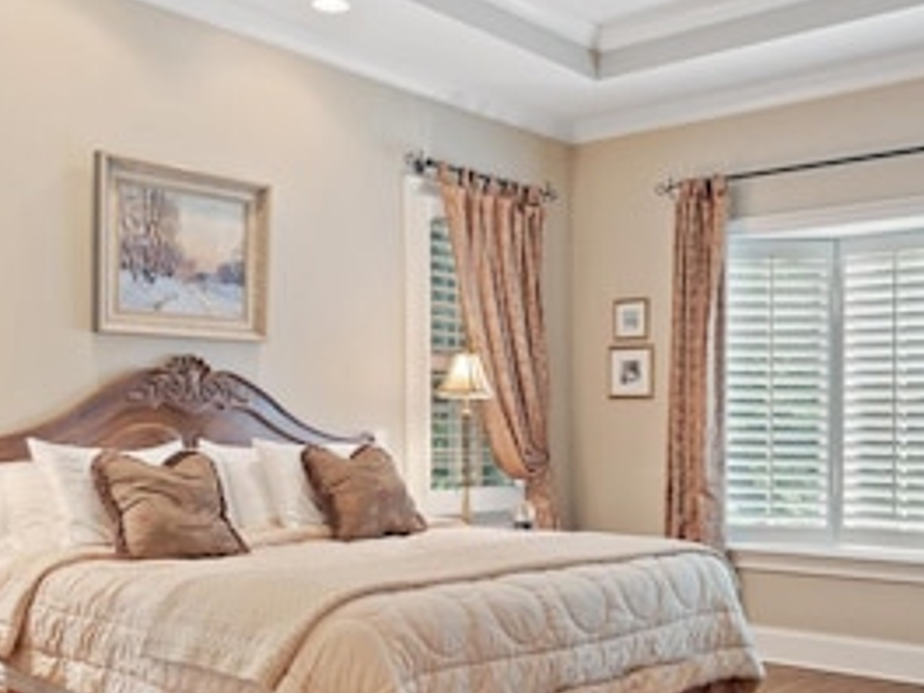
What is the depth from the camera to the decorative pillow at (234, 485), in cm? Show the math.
Edge pixels: (204, 440), (253, 543)
Actual size across the line of sight ≈ 42.5 cm
Apparent size = √((253 - 204)² + (543 - 440)²) = 114 px
Focal length ≈ 1160 px
Distance from the camera = focal length · actual size / apparent size = 1160 · 42.5 / 114 = 432.5 cm
